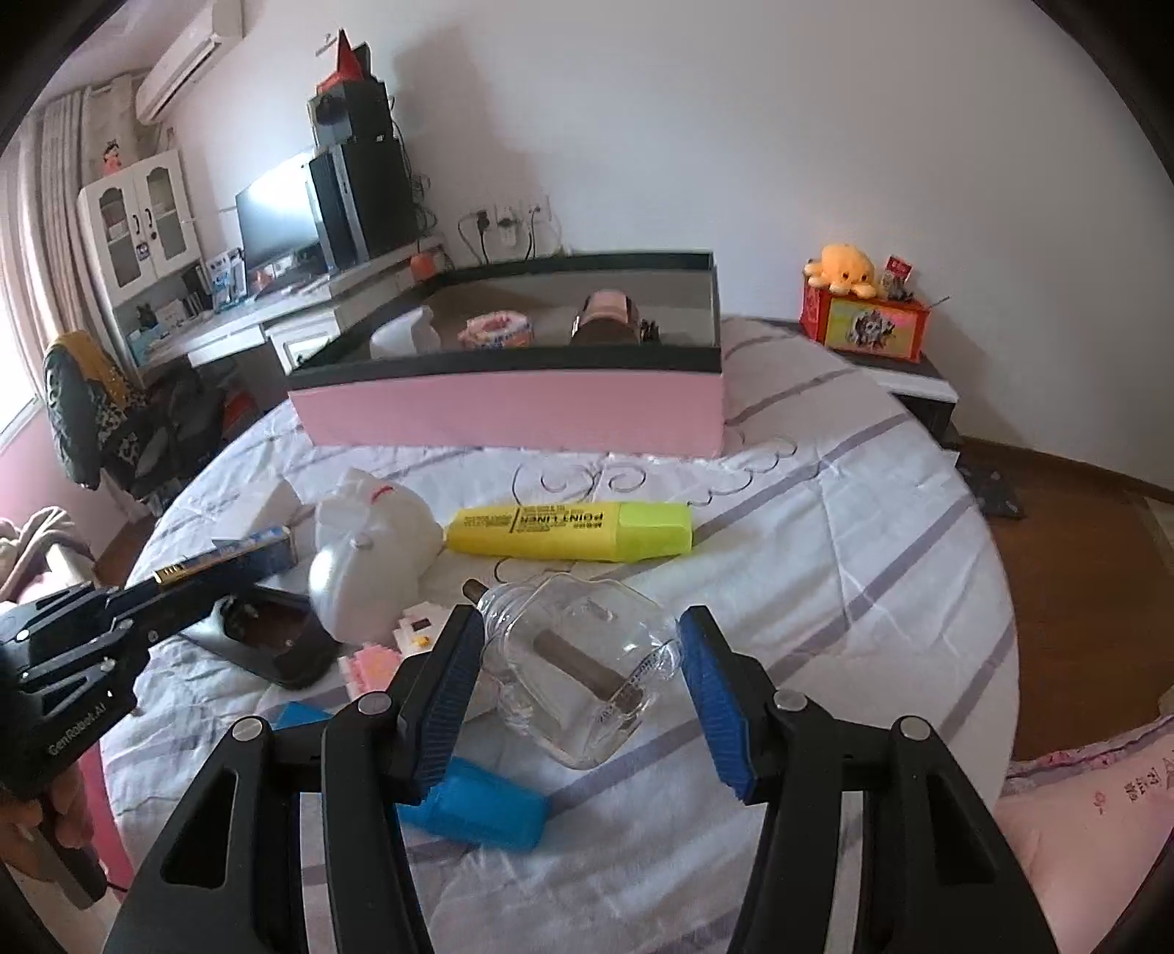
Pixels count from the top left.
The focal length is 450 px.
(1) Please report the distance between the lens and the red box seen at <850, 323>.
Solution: 91.5 cm
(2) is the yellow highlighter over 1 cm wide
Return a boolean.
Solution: True
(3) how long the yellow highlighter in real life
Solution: 10.2 cm
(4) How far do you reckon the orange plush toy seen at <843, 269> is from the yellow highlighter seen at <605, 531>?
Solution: 108.4 cm
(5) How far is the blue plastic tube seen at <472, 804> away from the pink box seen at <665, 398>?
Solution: 18.1 cm
